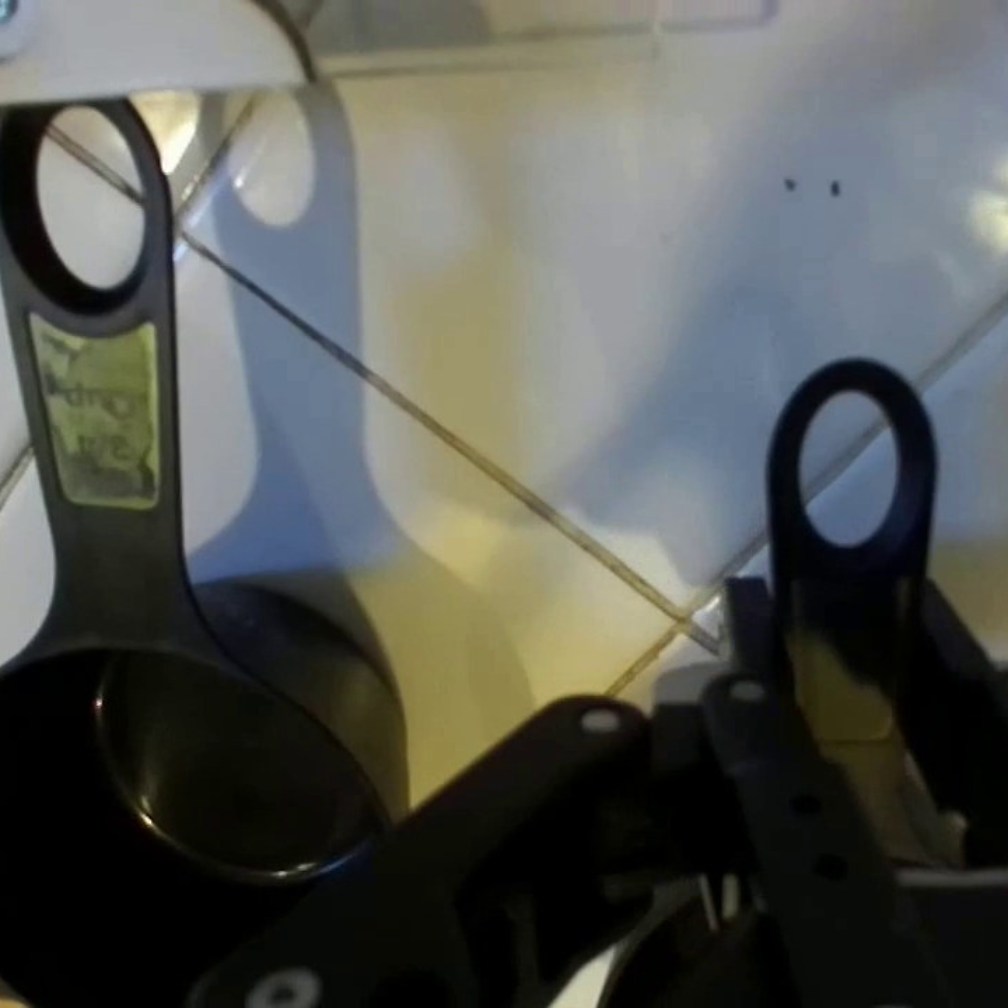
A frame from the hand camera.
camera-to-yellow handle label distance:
13.2 centimeters
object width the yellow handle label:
1.4 centimeters
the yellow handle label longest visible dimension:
2.3 centimeters
